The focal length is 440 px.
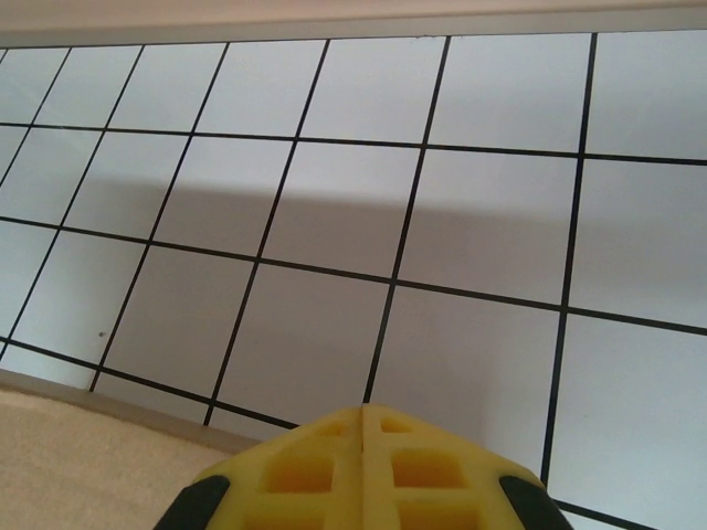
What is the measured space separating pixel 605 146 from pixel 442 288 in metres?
0.135

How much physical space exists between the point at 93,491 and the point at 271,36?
1.237ft

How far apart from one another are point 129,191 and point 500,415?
33.2 centimetres

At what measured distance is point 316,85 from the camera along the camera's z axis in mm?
348

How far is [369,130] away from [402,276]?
116mm

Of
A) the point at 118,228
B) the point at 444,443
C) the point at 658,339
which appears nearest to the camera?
the point at 444,443

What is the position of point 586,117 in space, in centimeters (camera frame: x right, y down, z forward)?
(15.0, -9.8, 27.8)

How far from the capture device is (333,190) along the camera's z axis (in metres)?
0.311

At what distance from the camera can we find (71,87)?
1.431ft

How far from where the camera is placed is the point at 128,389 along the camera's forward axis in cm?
30.3

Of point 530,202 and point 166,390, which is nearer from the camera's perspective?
point 530,202

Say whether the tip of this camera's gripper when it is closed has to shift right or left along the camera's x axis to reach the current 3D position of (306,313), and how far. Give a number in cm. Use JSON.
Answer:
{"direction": "left", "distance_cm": 3.3}

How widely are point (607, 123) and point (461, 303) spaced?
0.148 metres

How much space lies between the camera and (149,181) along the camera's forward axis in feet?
1.192

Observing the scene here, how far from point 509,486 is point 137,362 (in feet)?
1.004

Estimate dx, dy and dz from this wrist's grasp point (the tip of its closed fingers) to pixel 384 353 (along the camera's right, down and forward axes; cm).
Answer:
(1.7, 1.6, 17.0)

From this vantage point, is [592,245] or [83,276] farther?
[83,276]

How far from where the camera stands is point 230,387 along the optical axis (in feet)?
0.929

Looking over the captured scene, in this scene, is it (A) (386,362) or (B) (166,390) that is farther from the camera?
(B) (166,390)

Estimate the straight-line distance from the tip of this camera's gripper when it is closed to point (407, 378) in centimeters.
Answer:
16.7

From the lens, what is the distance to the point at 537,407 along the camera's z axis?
0.760 feet

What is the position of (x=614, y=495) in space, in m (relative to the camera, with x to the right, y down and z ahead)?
(0.127, 0.110, 0.210)

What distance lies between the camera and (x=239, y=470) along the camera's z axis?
6.5cm

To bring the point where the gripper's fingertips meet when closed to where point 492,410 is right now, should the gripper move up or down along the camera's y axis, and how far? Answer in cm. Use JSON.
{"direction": "down", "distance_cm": 4.2}

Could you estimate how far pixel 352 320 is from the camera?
0.905 ft

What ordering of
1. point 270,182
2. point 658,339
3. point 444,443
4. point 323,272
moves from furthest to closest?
point 270,182, point 323,272, point 658,339, point 444,443

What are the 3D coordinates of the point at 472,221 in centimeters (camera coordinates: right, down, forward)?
(7.5, -3.1, 27.6)
